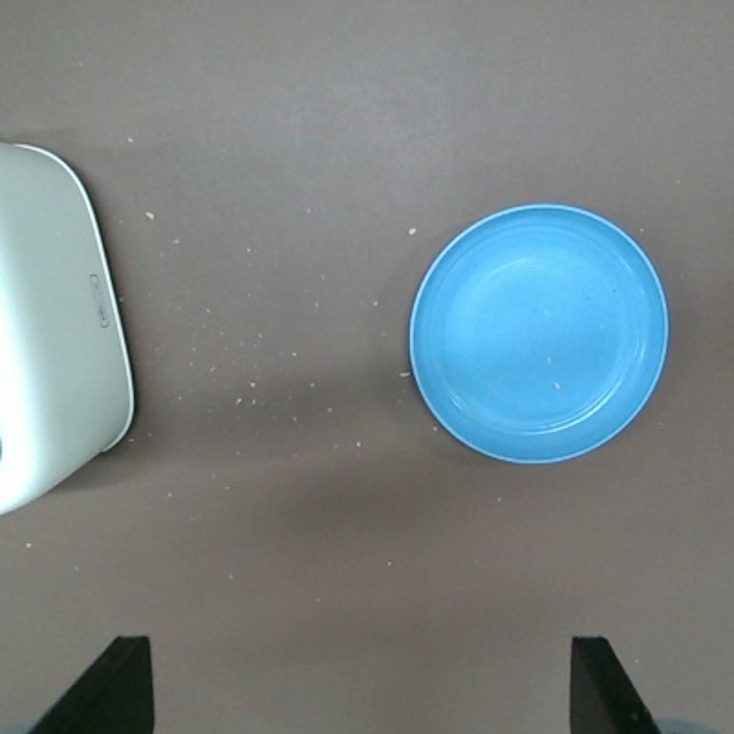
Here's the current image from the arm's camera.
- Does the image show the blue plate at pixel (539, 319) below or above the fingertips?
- In the image, the blue plate at pixel (539, 319) is above the fingertips.
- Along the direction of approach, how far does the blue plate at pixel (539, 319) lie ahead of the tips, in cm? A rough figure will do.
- About 40 cm along the axis.
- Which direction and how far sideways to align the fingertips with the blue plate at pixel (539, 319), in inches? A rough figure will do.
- Best guess: 4 in to the right.
